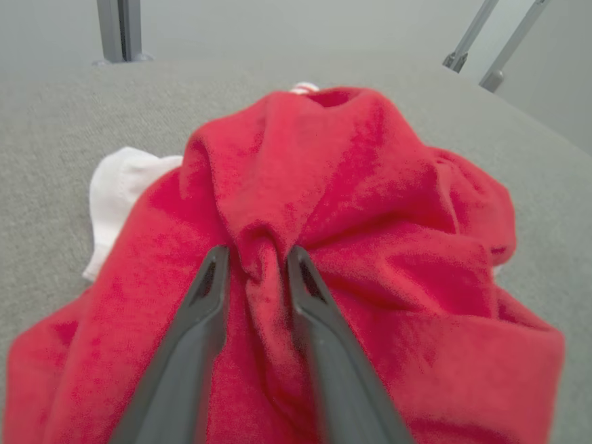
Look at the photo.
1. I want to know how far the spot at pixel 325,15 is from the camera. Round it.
Roughly 69 centimeters from the viewpoint.
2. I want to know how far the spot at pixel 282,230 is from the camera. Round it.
Roughly 10 centimeters from the viewpoint.
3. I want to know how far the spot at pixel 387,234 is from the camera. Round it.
Roughly 10 centimeters from the viewpoint.
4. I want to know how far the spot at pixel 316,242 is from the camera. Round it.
Roughly 11 centimeters from the viewpoint.
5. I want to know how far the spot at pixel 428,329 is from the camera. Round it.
Roughly 9 centimeters from the viewpoint.
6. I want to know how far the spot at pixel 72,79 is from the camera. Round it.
Roughly 25 centimeters from the viewpoint.
